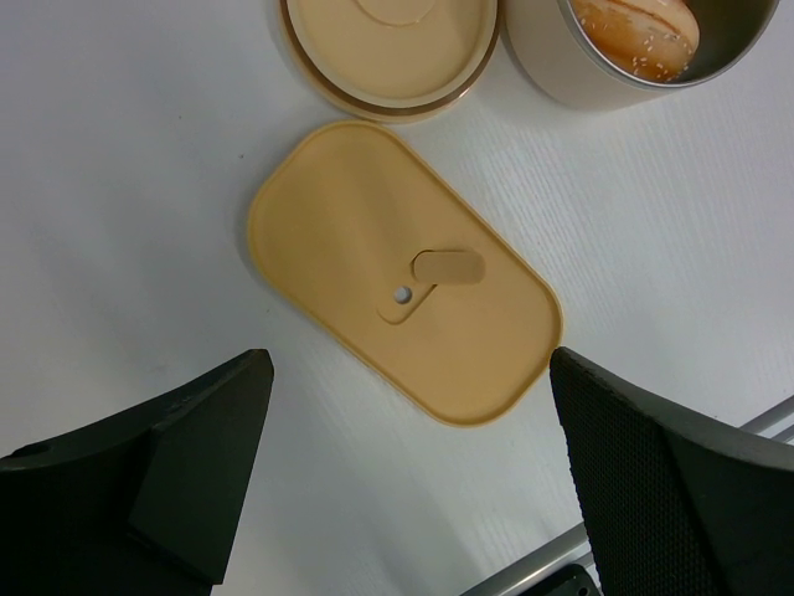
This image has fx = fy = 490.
What forward advance puts the fingertips level with the round tan lid near (x=390, y=61)? Tell me briefly.
Answer: Approx. 168mm.
State the lateral offset of the sesame bun near (x=649, y=37) with respect to the gripper tips. Tell me briefly.
Answer: For the sesame bun near (x=649, y=37): 109mm right.
Is the round metal container near (x=558, y=55) to your left, gripper-wise? Yes or no?
Answer: No
Looking down the gripper's axis, how far ahead of the tips is the sesame bun near (x=649, y=37)? Answer in a sentence.
Answer: The sesame bun near (x=649, y=37) is 151mm ahead.
